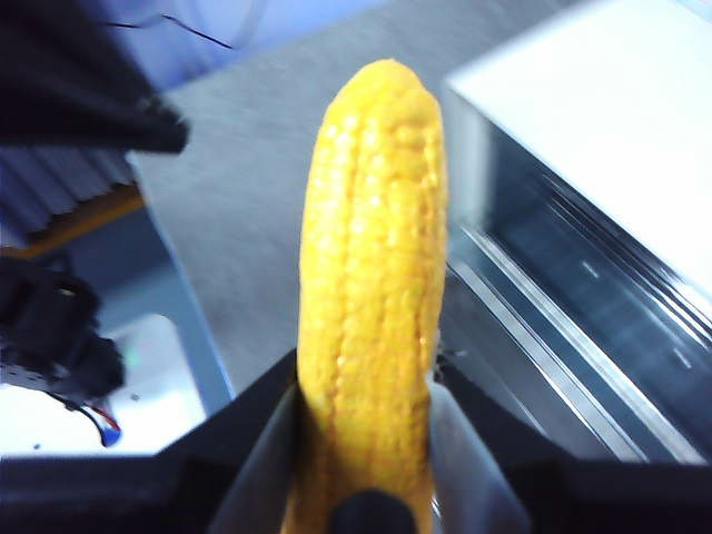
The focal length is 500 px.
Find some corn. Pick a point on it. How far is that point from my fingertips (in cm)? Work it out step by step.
Where the fingertips would meet: pixel (364, 362), depth ≈ 13.4 cm
Corn: pixel (372, 267), depth ≈ 10.0 cm
Ahead = object depth - fingertip depth = 10.0 - 13.4 = -3.4 cm
Right of the fingertips ≈ 0.2 cm
Down from the fingertips ≈ -2.5 cm
Distance = √(ahead² + right² + down²) = √((-3.4)² + 0.2² + (-2.5)²) = 4.2 cm
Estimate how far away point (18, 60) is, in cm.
14.1
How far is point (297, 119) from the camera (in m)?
0.673
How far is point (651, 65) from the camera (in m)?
0.332
